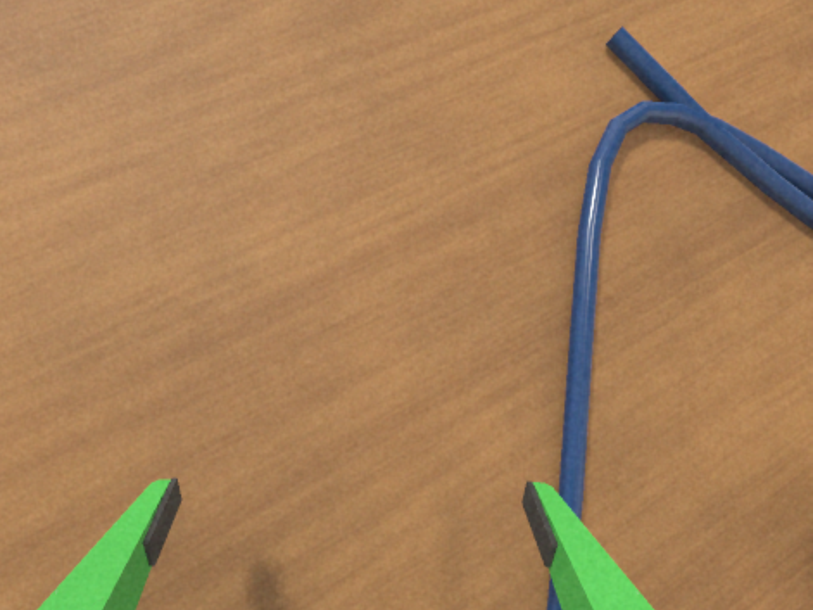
The distance separating the point at (x=615, y=344) from the fingertips is 10.1 cm.
The z-distance from the camera to the point at (x=679, y=211) is 16.5 cm.
Along the tool axis, the point at (x=644, y=488) sits beyond the tool tip by 3.4 cm.
Measured left/right from the fingertips, the point at (x=644, y=488) sits 9.0 cm right.
The lateral move that lines the hand up with the point at (x=679, y=211) is 10.9 cm right.
In the end effector frame, the vertical misalignment between the approach axis and the point at (x=679, y=211) is 3.5 cm up.
